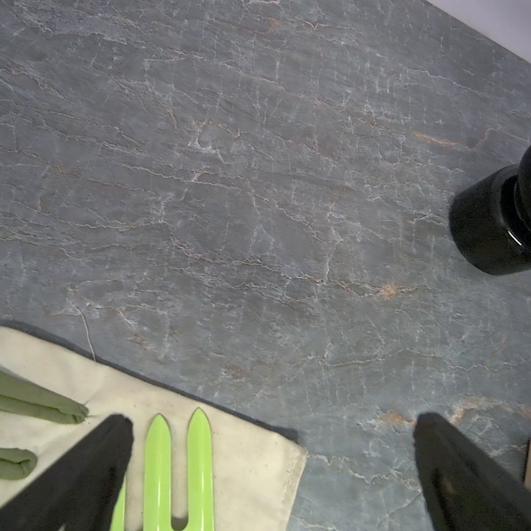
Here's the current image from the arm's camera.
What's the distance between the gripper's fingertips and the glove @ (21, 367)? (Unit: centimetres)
I estimate 18.5 cm.

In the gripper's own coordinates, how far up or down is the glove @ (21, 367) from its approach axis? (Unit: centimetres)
It's 5.5 cm down.

